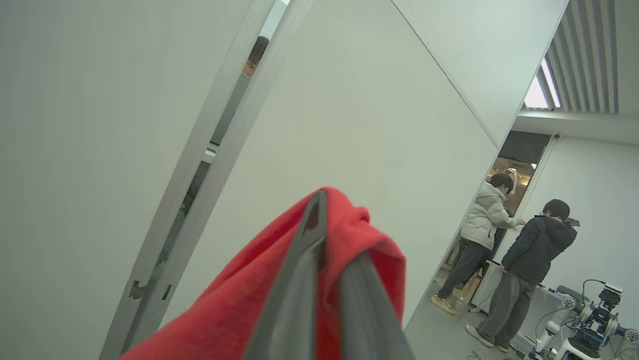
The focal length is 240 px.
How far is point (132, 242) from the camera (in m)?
0.41
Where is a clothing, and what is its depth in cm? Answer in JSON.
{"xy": [546, 236], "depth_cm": 200.4}
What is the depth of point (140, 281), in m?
0.44
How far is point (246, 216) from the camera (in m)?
0.51
